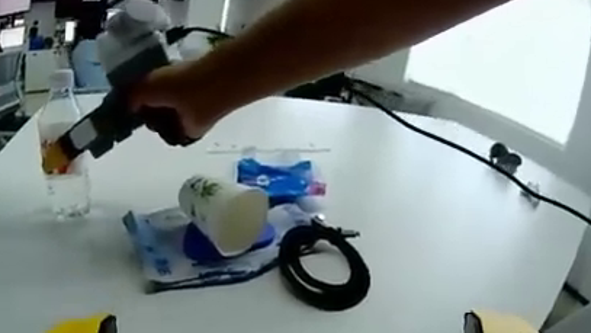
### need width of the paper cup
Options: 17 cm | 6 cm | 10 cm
6 cm

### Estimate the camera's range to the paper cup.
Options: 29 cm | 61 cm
29 cm

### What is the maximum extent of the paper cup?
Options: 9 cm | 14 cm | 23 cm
9 cm

